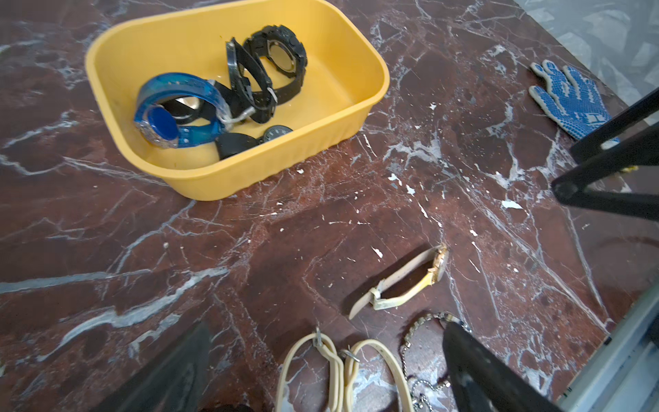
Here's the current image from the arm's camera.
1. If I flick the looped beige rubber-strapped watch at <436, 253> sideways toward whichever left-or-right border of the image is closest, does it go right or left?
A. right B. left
A
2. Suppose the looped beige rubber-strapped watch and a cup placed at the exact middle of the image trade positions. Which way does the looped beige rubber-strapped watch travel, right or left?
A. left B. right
A
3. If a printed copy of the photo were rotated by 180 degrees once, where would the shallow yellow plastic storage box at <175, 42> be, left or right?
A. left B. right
B
